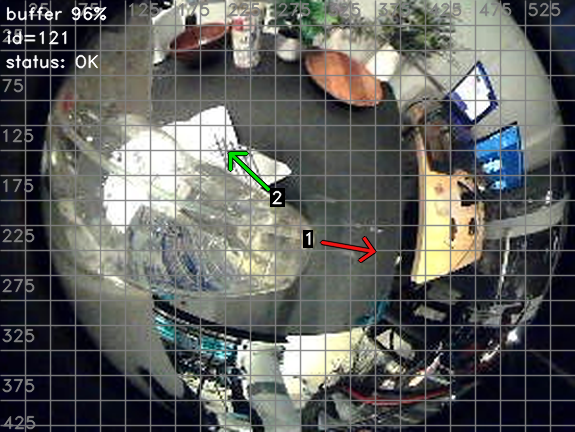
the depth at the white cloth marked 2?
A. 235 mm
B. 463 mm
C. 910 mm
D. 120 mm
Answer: A
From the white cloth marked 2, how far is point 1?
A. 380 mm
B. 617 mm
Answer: A
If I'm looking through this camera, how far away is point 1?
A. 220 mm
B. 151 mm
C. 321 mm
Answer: C
